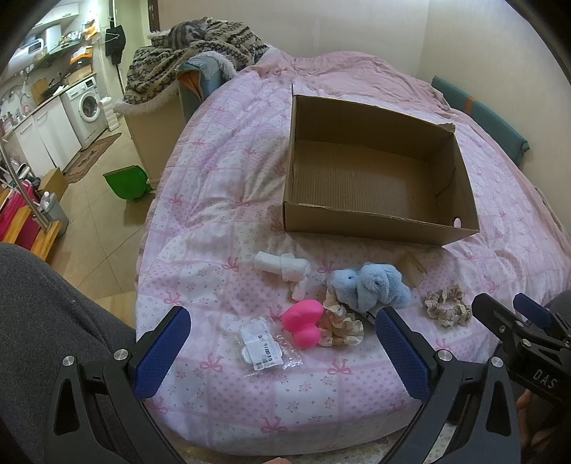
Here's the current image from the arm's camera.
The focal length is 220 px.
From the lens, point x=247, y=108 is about 50.8cm away.
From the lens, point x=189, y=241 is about 29.0cm away.
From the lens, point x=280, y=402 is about 16.7cm away.
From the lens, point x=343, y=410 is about 16.0cm away.
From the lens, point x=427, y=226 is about 22.6cm away.
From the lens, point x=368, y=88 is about 92.6cm away.
